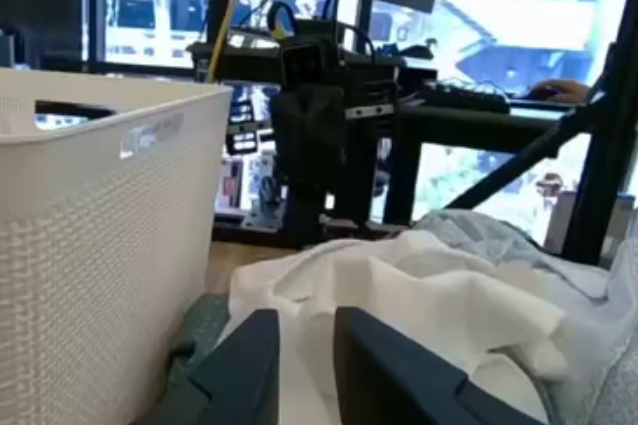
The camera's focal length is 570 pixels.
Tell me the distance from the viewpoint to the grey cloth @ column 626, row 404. 30.1 centimetres
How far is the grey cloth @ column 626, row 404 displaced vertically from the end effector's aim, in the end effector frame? 13.2 centimetres down
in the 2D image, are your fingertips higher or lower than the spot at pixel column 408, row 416 Higher
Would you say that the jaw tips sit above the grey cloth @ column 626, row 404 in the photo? Yes
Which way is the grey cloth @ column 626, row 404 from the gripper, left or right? Right
